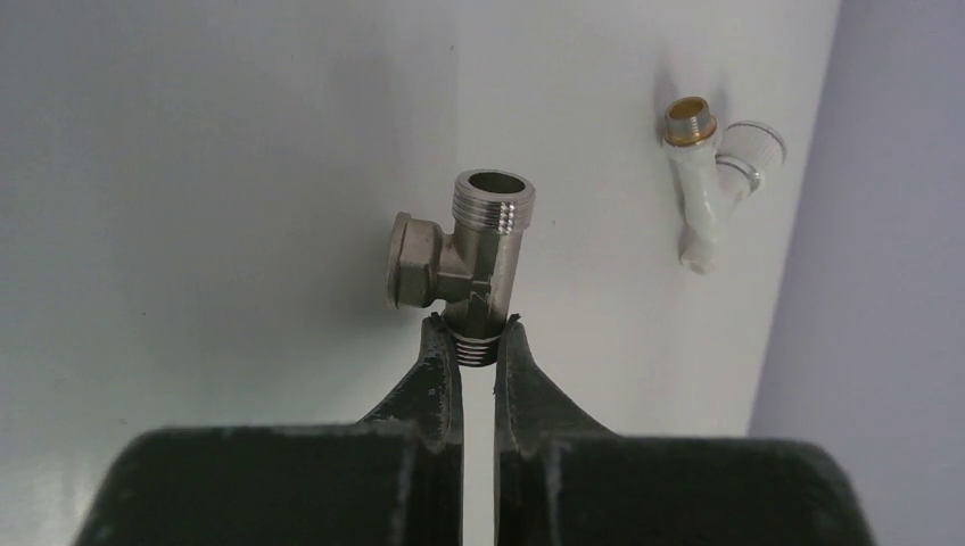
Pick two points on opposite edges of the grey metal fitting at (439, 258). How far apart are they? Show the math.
Real size ≈ 3.2 cm
Opposite edges: (391, 247), (514, 275)
Size in pixels = √((514 - 391)² + (275 - 247)²) = 126 px
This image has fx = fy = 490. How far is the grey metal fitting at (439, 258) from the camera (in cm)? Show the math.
Depth = focal length · real size / size in pixels = 490 · 3.2 / 126 = 12.4 cm
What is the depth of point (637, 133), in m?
0.233
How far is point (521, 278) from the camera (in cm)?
18.7
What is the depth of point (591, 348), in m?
0.239
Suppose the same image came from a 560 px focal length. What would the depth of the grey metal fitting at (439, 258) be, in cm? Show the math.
Depth = focal length · real size / size in pixels = 560 · 3.2 / 126 = 14.2 cm
